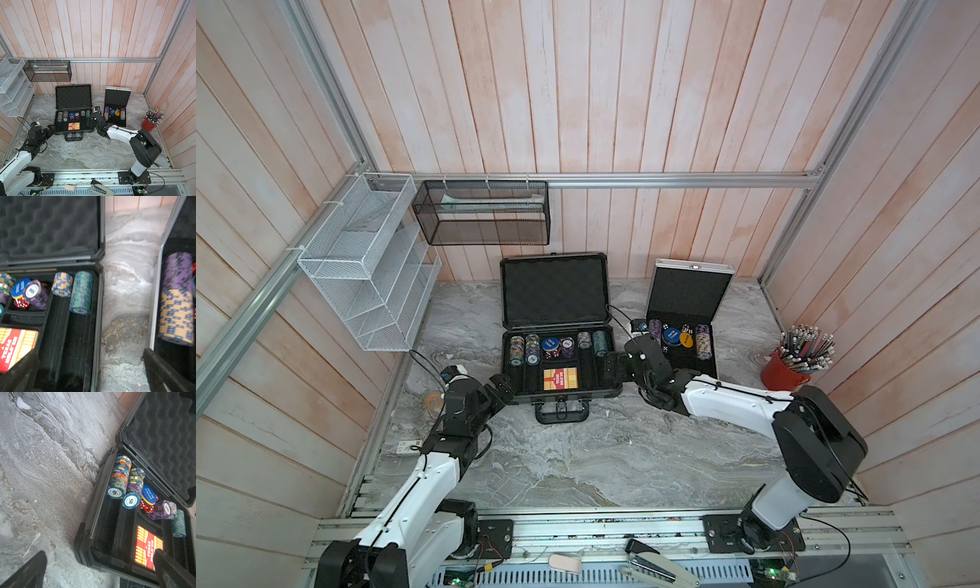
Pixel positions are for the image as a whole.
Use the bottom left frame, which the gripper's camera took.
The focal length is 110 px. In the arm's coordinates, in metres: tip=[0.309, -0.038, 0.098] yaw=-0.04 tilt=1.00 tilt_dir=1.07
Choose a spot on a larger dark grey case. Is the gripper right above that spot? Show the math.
Larger dark grey case: at (99, 510)
Going straight down, the gripper lands at: (66, 548)
Gap right in the picture ≈ 0.023 m
Gap up in the picture ≈ 0.046 m
Picture right, in the arm's axes = (cos(yaw), sin(yaw)) = (cos(-0.04), sin(-0.04)) = (0.999, -0.040)
Picture up, in the arm's axes = (-sin(yaw), cos(yaw)) = (0.040, 0.999)
Move = gap right × picture right + gap up × picture up = 0.023 × (0.999, -0.040) + 0.046 × (0.040, 0.999) = (0.025, 0.045) m
Target = tip + move = (0.309, -0.038) + (0.025, 0.045) = (0.334, 0.007) m
Distance to move = √(0.025² + 0.045²) = 0.051 m
Lined up (within 0.02 m)? 0.051 ≥ 0.02, so no
